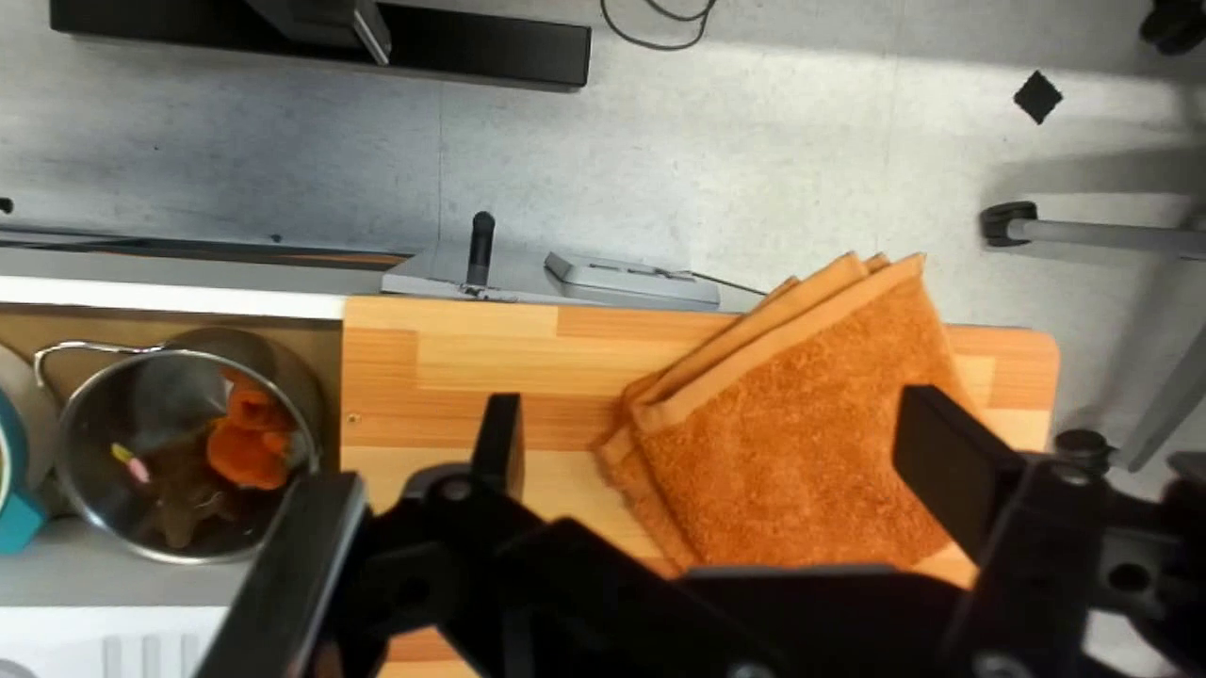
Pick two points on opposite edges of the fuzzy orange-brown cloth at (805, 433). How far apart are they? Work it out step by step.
True size ≈ 19.4 cm
Edges: (623, 493), (958, 384)
Apparent size = √((958 - 623)² + (493 - 384)²) = 352 px
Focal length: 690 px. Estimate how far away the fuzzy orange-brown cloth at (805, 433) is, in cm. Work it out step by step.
Depth = focal length × true size / apparent size = 690 × 19.4 / 352 = 38.0 cm
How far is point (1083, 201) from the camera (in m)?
1.050
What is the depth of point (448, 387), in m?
0.347
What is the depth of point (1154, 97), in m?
1.036
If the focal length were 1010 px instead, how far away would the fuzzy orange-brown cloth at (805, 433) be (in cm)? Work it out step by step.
Depth = focal length × true size / apparent size = 1010 × 19.4 / 352 = 55.7 cm
